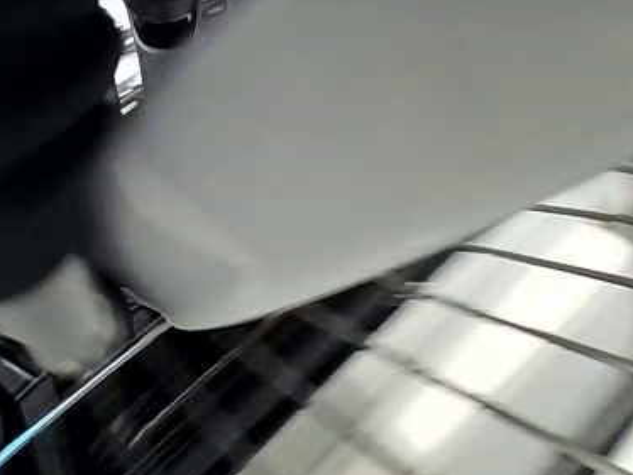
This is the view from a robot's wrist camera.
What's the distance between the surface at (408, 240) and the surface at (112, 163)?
4.9 cm
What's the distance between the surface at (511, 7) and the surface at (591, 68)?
1.6 cm
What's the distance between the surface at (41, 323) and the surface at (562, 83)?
8.8 cm
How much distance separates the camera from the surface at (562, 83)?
7.6 cm
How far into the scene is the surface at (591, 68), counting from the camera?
7.6 cm
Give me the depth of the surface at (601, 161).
8.1 cm
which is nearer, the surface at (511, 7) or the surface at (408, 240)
the surface at (511, 7)
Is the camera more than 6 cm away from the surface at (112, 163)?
yes
